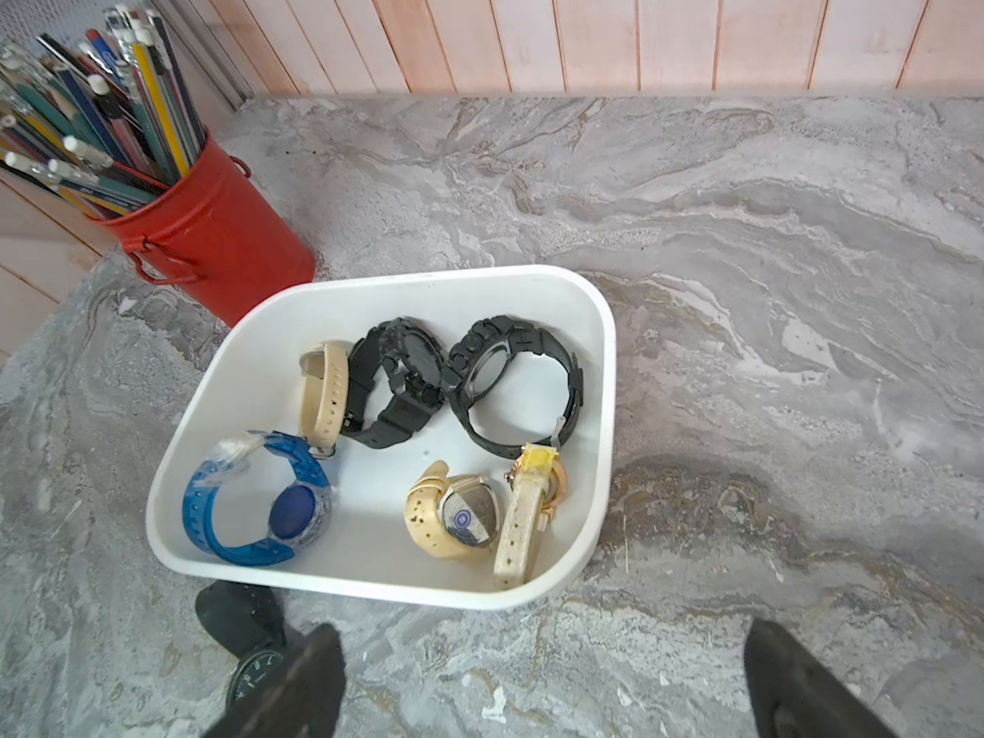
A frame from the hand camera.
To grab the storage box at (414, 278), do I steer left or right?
Should be left.

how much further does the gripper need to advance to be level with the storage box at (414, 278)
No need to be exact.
The storage box at (414, 278): 22 centimetres.

